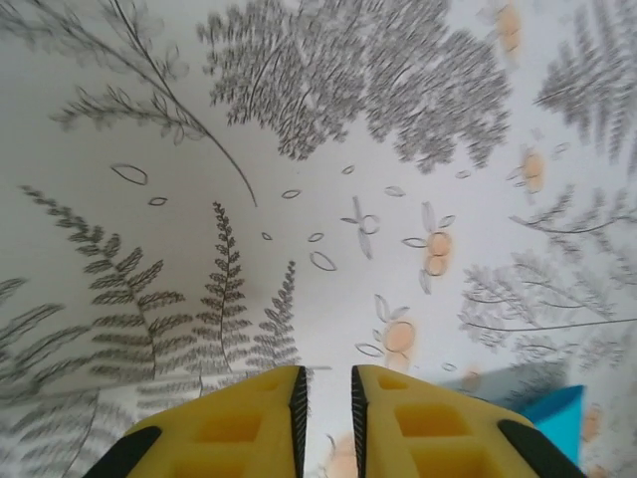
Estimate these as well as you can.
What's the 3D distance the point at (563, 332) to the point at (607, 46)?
5.5in.
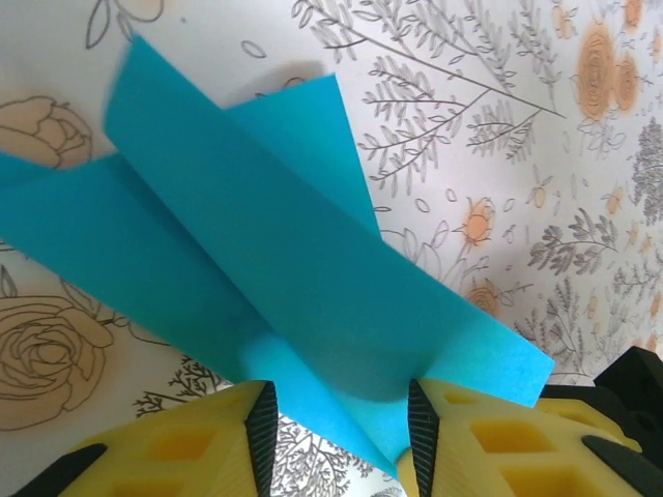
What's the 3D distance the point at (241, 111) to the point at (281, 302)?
1.8in.
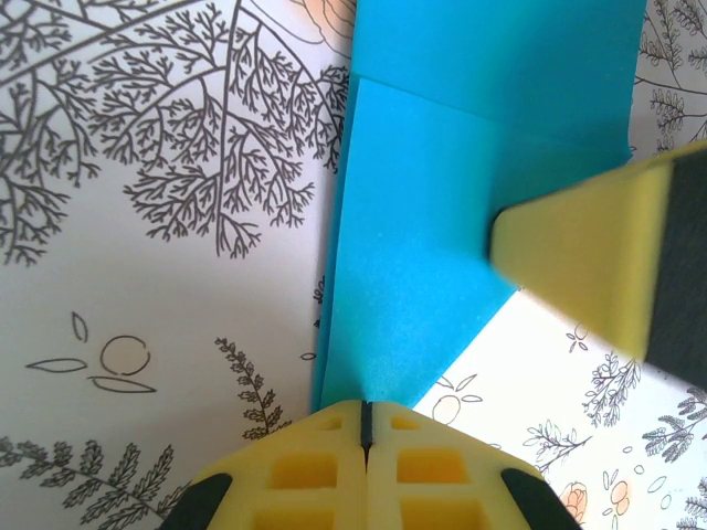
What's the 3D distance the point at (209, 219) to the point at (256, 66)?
1.2in.
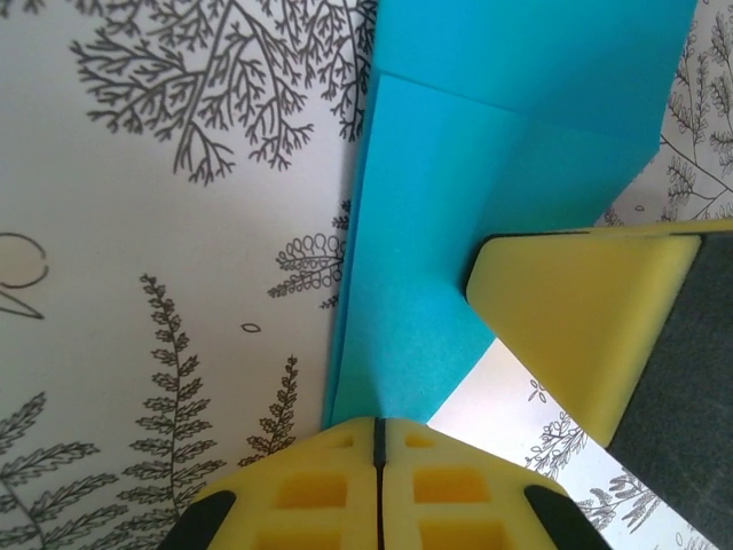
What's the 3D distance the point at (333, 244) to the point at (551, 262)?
1.5in.
